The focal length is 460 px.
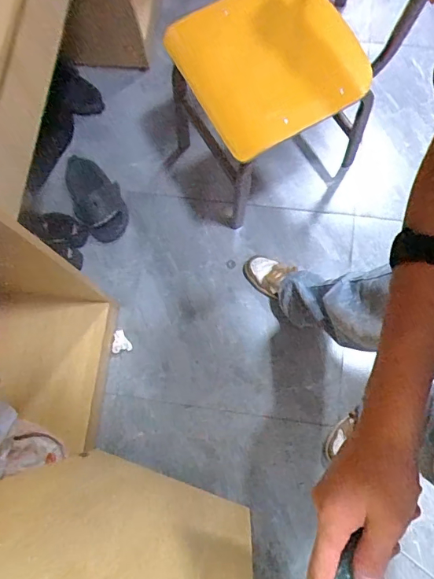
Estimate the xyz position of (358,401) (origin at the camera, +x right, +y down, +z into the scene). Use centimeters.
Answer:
(36.3, 28.6, 116.3)

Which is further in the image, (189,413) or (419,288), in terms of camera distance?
(189,413)

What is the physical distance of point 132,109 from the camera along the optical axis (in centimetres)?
152.4

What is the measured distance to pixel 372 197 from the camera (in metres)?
1.353

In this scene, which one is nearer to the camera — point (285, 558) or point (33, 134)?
point (285, 558)

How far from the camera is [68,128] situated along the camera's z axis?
1.308m

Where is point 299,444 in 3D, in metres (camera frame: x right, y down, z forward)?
(0.208, 0.392, 1.155)

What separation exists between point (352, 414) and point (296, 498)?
0.252 m

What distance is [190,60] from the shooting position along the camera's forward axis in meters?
1.041

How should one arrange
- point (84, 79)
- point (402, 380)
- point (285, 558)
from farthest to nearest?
point (84, 79) > point (285, 558) > point (402, 380)

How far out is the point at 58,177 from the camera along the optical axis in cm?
129.0

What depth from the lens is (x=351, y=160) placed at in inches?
49.67

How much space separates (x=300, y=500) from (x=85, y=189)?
101.9 cm

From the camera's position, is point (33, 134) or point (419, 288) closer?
point (419, 288)

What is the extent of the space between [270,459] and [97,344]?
52.7 centimetres

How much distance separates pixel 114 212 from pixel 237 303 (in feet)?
1.455

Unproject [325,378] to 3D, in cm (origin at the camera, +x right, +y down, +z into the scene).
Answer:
(28.6, 23.5, 119.7)

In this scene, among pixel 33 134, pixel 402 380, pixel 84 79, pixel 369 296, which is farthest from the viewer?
pixel 84 79

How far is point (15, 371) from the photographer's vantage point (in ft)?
3.590

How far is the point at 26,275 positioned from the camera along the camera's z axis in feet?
3.659

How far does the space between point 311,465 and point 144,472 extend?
1.378ft

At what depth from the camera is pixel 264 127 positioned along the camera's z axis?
1.137 m

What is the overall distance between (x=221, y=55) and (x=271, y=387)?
82.6cm
